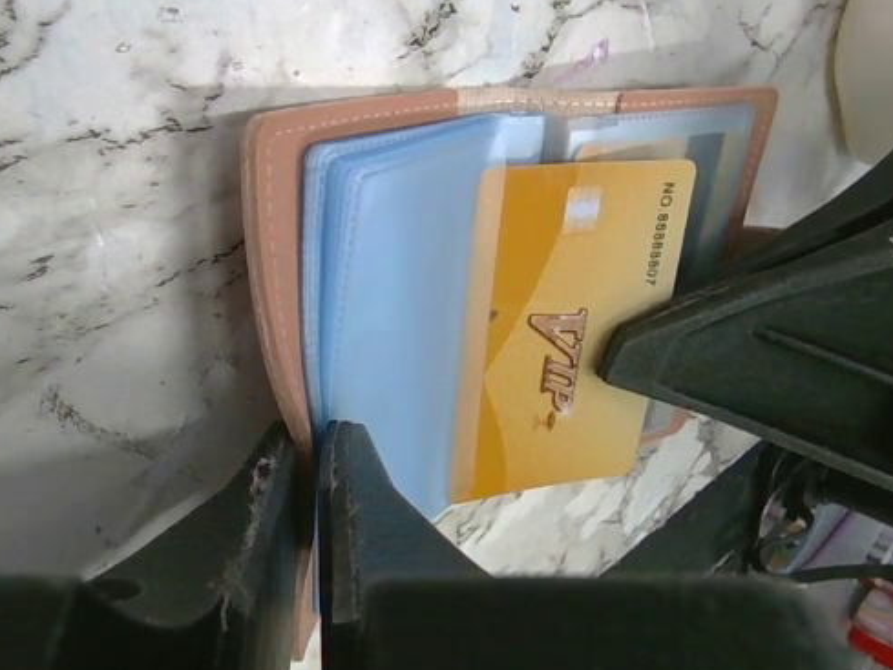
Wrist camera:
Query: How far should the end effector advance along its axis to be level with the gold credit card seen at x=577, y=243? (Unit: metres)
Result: 0.049m
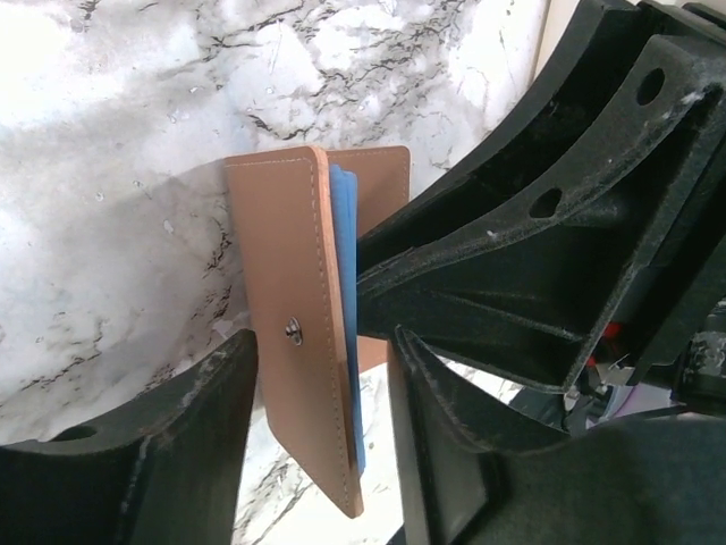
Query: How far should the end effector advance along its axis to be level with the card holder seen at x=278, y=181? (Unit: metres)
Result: 0.029m
